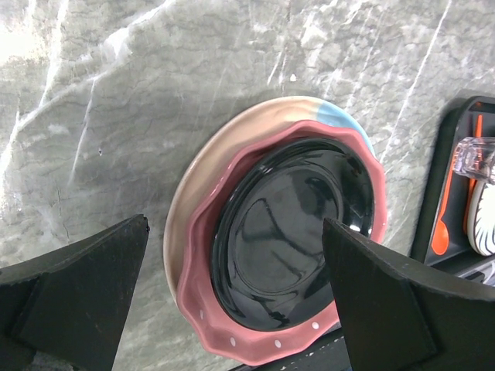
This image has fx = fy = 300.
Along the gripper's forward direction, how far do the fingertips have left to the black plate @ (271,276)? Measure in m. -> 0.013 m more.
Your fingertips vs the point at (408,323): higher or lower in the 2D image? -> The fingertips are higher in the 2D image.
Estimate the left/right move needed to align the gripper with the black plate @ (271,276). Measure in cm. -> Just about 2.4 cm to the right.
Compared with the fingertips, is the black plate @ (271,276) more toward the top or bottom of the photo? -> The black plate @ (271,276) is closer to the bottom edge than the fingertips.
